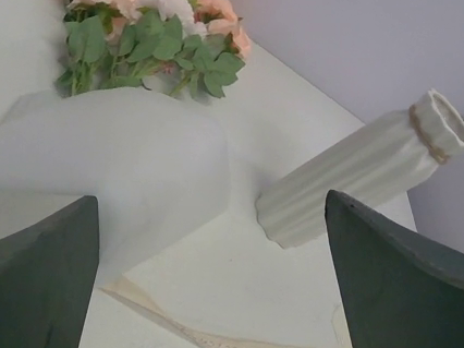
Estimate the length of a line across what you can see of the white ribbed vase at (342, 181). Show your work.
Actual size ≈ 24.3 cm
Opposite edges: (262, 227), (459, 116)
Apparent size = √((459 − 262)² + (227 − 116)²) = 226 px
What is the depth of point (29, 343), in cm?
9.0
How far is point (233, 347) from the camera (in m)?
0.397
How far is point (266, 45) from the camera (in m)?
0.761
